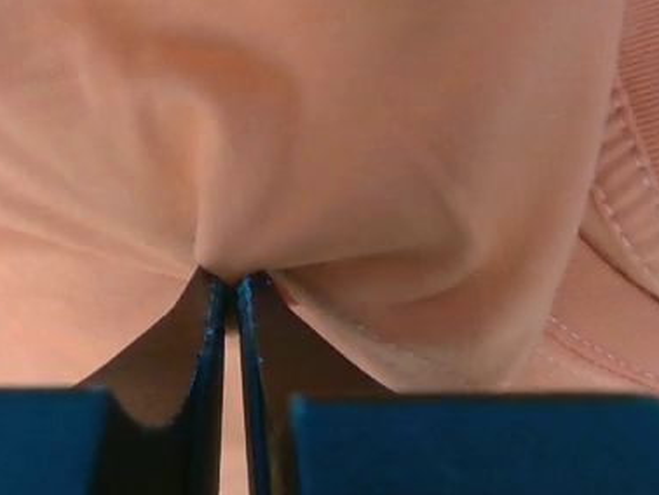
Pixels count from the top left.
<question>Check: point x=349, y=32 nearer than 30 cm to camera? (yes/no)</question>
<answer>yes</answer>
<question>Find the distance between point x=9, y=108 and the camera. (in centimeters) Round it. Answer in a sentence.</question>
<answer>Point x=9, y=108 sits 14 cm from the camera.</answer>
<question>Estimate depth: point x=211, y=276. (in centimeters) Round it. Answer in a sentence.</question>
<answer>From where the picture was taken, point x=211, y=276 is about 13 cm away.</answer>
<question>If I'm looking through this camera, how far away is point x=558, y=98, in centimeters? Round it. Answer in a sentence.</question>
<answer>Measured from the camera, point x=558, y=98 is 12 cm away.</answer>
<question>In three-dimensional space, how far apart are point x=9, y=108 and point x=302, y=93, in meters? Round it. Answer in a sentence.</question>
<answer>A straight line from point x=9, y=108 to point x=302, y=93 would be 0.07 m long.</answer>
